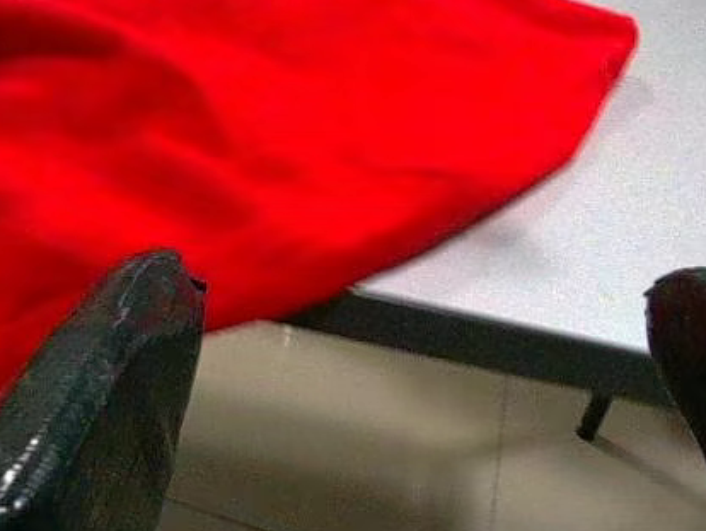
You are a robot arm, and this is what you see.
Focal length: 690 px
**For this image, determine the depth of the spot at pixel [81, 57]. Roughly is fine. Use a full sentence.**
Looking through the camera, the spot at pixel [81, 57] is about 19 centimeters away.

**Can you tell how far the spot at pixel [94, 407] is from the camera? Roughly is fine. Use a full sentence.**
In camera coordinates, the spot at pixel [94, 407] has a depth of 6 centimeters.

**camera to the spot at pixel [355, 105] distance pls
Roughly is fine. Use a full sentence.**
The estimated depth of the spot at pixel [355, 105] from the camera is 21 centimeters.

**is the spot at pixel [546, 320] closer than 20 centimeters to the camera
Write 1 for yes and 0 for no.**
1

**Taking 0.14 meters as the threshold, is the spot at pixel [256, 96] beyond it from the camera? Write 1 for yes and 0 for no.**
1

